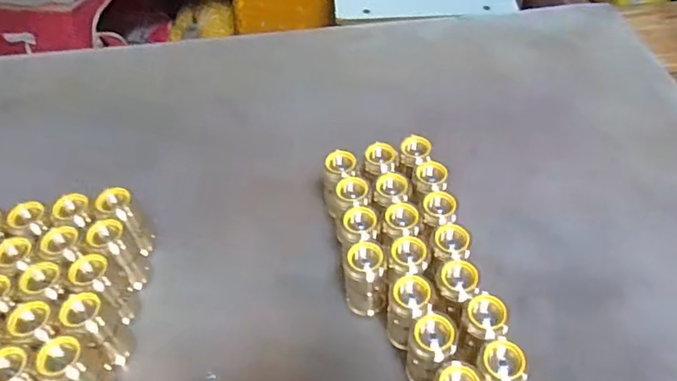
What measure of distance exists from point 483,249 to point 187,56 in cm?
39.2

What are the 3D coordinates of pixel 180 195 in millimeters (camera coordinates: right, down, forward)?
(-149, 4, 522)

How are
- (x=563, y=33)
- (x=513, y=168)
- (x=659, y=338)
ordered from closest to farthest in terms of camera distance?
(x=659, y=338) → (x=513, y=168) → (x=563, y=33)

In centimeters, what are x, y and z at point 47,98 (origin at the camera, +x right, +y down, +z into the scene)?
(-32.4, -10.3, 62.5)

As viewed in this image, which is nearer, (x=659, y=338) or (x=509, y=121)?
(x=659, y=338)

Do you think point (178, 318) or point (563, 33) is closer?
point (178, 318)

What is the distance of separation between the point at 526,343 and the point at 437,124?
0.254 meters

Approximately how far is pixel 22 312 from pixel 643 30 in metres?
0.735

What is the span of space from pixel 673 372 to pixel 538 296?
105mm

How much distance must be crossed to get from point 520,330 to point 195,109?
398 millimetres

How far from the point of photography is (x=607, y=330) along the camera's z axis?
400 mm

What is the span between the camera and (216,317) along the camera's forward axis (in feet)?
1.456

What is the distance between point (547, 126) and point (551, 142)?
0.066ft

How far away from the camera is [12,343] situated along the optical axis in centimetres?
36.5

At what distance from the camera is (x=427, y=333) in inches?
13.92

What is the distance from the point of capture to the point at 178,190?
525 mm

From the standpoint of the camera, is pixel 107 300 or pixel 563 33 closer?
pixel 107 300

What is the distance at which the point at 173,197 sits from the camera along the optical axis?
51.8 cm

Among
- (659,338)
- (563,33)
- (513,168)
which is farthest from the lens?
(563,33)

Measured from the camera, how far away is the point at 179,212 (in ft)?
1.666

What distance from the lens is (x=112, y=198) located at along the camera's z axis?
440mm

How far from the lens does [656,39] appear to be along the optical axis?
658 mm

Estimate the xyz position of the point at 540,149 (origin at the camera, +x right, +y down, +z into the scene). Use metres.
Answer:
(0.204, -0.042, 0.527)
